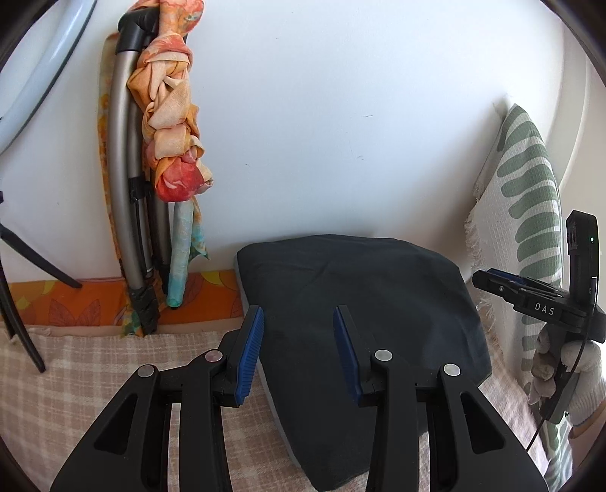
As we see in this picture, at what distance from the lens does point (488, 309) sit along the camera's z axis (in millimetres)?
334

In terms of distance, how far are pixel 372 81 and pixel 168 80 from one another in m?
0.212

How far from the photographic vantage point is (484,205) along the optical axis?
33.8 centimetres

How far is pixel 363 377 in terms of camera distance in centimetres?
6.9

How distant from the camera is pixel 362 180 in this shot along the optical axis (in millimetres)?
293

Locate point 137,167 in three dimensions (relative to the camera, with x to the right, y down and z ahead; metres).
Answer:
(-0.122, -0.062, 0.136)

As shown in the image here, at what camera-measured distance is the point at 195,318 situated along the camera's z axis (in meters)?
0.247

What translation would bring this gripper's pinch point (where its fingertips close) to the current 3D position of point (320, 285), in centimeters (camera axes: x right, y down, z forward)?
(2.3, 0.4, 11.6)

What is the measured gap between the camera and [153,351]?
19.5cm

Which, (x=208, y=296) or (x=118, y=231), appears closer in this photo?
(x=118, y=231)

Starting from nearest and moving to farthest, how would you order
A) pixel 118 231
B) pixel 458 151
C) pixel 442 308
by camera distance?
1. pixel 118 231
2. pixel 442 308
3. pixel 458 151

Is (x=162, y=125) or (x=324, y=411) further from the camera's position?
(x=324, y=411)

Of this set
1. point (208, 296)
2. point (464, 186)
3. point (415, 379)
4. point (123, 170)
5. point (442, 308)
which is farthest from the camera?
point (464, 186)

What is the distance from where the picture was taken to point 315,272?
25.9cm

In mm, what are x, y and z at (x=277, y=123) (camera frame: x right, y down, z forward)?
(-22, -127, 209)

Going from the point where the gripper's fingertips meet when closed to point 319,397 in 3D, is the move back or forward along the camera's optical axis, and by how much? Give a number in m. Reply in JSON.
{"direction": "forward", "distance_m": 0.024}

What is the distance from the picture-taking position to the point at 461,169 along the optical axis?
1.137 ft

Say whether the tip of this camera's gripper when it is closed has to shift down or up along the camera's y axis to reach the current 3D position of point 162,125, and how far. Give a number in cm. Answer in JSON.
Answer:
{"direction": "up", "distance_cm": 11.6}

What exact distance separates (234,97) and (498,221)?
0.461m

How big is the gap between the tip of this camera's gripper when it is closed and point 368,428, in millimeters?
114

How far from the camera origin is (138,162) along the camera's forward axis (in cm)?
13.4

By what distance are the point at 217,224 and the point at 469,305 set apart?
32.2 cm

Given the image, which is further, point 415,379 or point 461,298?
point 461,298

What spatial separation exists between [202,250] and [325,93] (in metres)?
0.209

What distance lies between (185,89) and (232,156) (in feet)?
0.348

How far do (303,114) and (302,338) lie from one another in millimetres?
218

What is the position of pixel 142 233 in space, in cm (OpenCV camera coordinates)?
(-13.2, -1.4, 16.4)
